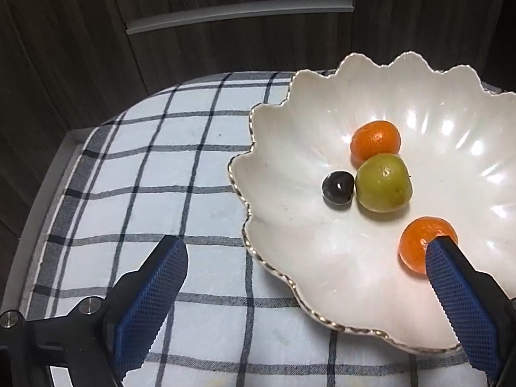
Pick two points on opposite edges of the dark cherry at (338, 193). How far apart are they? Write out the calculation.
Real span ≈ 3.2 cm
Edge pixels: (338, 171), (338, 208)
Apparent span = 208 − 171 = 37 px
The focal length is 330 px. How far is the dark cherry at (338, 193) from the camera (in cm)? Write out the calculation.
Distance = focal length × real span ÷ apparent span = 330 × 3.2 ÷ 37 = 28.5 cm
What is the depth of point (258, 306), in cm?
22.4
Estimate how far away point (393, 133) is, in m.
0.282
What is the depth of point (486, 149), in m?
0.291
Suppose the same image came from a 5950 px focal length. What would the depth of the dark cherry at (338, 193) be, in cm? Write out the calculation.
Distance = focal length × real span ÷ apparent span = 5950 × 3.2 ÷ 37 = 514.6 cm
